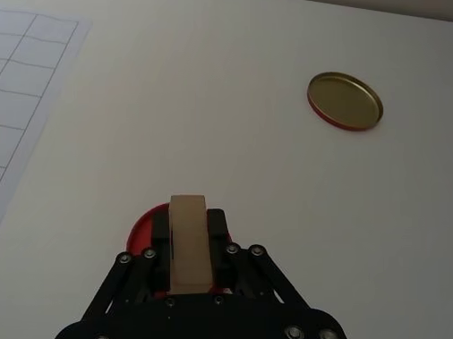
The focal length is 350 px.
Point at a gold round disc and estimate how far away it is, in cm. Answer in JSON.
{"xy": [344, 101], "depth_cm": 31.3}
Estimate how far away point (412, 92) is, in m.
0.336
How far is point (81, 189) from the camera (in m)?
0.237
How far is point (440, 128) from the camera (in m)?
0.313
